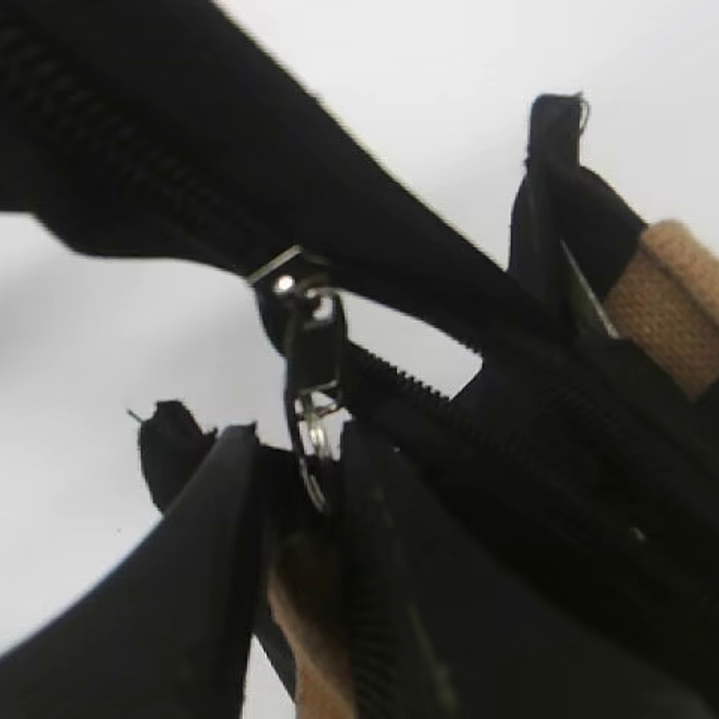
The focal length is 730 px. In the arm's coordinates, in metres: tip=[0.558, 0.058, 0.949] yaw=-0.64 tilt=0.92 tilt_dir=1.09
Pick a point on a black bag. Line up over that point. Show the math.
Black bag: pixel (551, 539)
Spot straight below the gripper: (389, 614)
Gap right in the image ≈ 0.039 m
Gap up in the image ≈ -0.010 m, after correcting for the viewing angle (in raw pixels, the point is above the landing spot)
Image right, in the arm's axes = (cos(yaw), sin(yaw)) = (cos(-0.64), sin(-0.64)) = (0.802, -0.597)
Image up, in the arm's axes = (-sin(yaw), cos(yaw)) = (0.597, 0.802)
Move = gap right · image right + gap up · image up = 0.039 · (0.802, -0.597) + (-0.010) · (0.597, 0.802) = (0.025, -0.031) m
New position = tip + move = (0.558, 0.058) + (0.025, -0.031) = (0.583, 0.027) m
Length of the move = √(0.025² + (-0.031)²) = 0.040 m
Lined up to begin with (within 0.02 m)? 0.040 ≥ 0.02, so no
